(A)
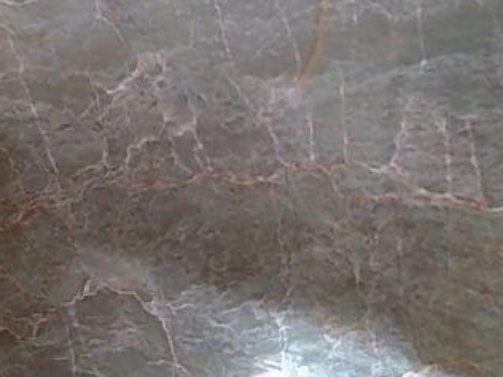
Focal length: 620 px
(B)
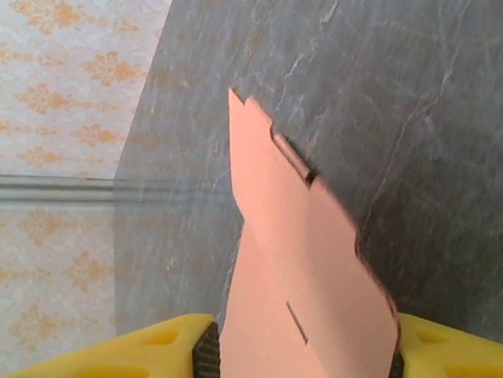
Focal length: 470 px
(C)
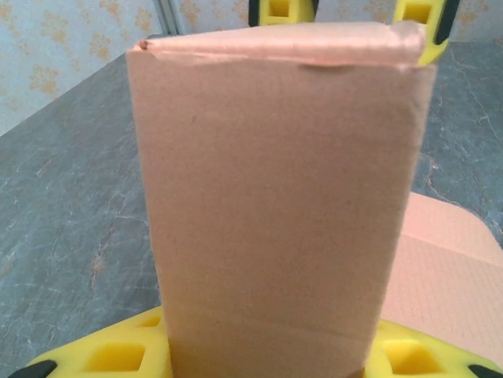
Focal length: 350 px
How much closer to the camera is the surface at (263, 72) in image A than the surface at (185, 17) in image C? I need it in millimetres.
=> 712 millimeters
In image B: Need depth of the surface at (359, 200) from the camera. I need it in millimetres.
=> 155 millimeters
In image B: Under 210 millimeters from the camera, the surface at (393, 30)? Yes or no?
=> yes
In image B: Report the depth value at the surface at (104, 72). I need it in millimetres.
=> 512 millimeters
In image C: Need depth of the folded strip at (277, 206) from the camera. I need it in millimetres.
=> 51 millimeters
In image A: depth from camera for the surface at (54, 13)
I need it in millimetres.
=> 121 millimeters
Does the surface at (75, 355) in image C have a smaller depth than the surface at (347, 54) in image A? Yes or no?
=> yes
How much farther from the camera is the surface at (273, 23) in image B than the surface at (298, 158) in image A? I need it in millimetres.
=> 110 millimeters
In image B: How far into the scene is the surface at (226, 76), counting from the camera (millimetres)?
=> 277 millimeters
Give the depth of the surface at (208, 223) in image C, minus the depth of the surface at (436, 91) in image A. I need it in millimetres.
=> -45 millimeters
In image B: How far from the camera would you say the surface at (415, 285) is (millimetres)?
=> 130 millimeters
